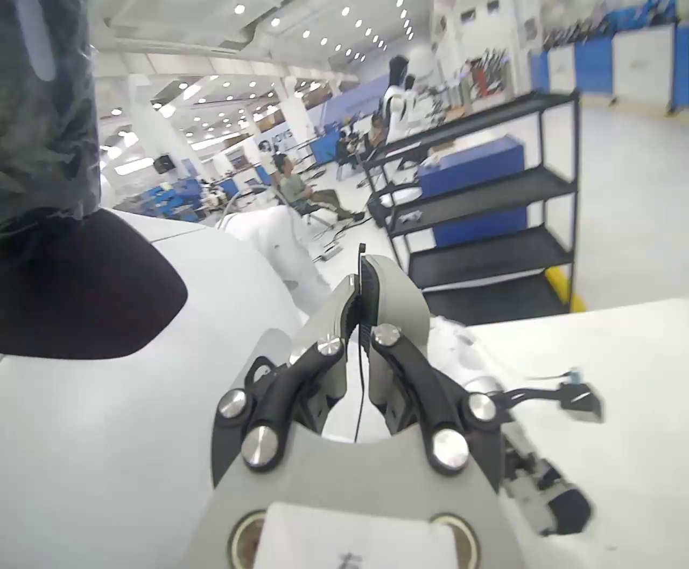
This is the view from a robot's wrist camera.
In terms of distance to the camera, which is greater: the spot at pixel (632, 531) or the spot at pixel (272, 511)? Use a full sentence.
In terms of distance to the camera, between the spot at pixel (632, 531) and the spot at pixel (272, 511) the larger belongs to the spot at pixel (632, 531).
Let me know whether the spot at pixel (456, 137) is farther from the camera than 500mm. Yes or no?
yes
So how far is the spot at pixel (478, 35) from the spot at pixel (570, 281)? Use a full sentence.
The straight-line distance between the spot at pixel (478, 35) and the spot at pixel (570, 281) is 5218mm.
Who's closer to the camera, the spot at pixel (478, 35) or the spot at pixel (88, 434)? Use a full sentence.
Of the two, the spot at pixel (478, 35) and the spot at pixel (88, 434), the one nearest the camera is the spot at pixel (88, 434).
